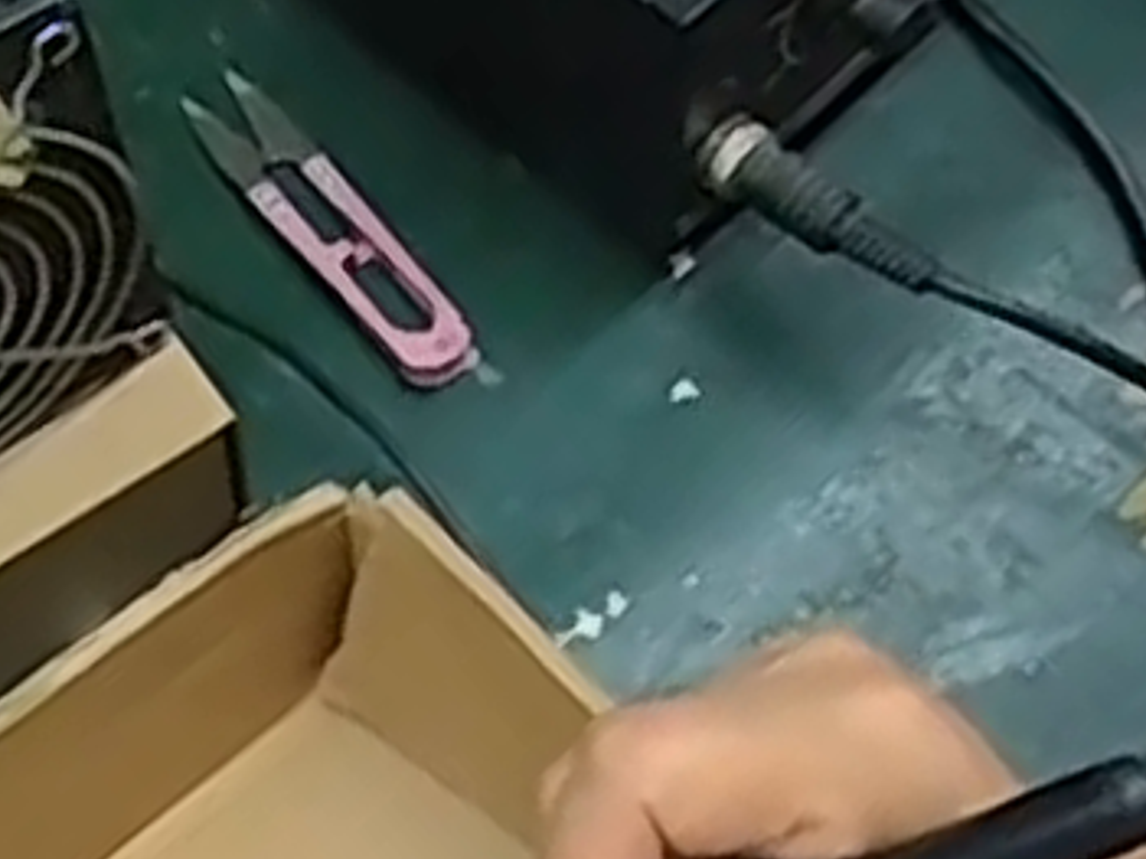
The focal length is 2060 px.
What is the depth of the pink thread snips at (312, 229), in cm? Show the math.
Endpoints: (192, 97), (447, 386)
Actual span ≈ 9.4 cm
Apparent span = sqrt((447 - 192)^2 + (386 - 97)^2) = 385 px
Distance = focal length * actual span / apparent span = 2060 * 9.4 / 385 = 50.3 cm
